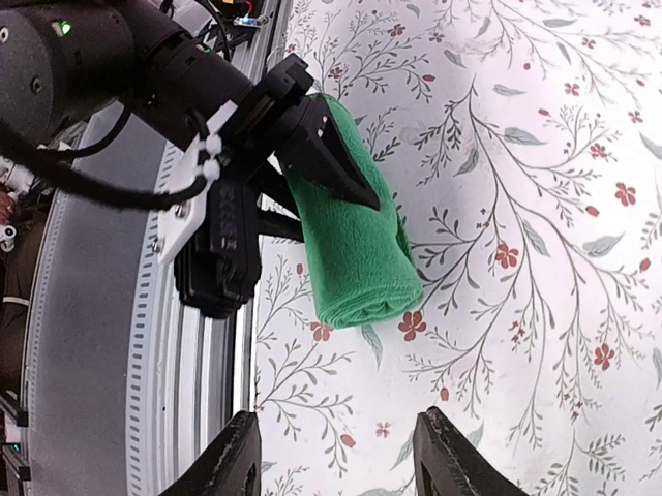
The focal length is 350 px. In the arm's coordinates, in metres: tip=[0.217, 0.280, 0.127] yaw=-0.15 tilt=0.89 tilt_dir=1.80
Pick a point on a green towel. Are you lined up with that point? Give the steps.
Green towel: pixel (364, 278)
Where the gripper would land if lowered vertically: (420, 394)
Offset right in the picture ≈ -0.011 m
Offset up in the picture ≈ 0.062 m
Picture right, in the arm's axes = (cos(yaw), sin(yaw)) = (cos(-0.15), sin(-0.15)) = (0.989, -0.149)
Picture up, in the arm's axes = (-sin(yaw), cos(yaw)) = (0.149, 0.989)
Move = offset right × picture right + offset up × picture up = -0.011 × (0.989, -0.149) + 0.062 × (0.149, 0.989) = (-0.002, 0.063) m
Target = tip + move = (0.217, 0.280) + (-0.002, 0.063) = (0.215, 0.343) m
Distance to move = √((-0.002)² + 0.063²) = 0.063 m
Lined up (within 0.02 m)? 0.063 ≥ 0.02, so no
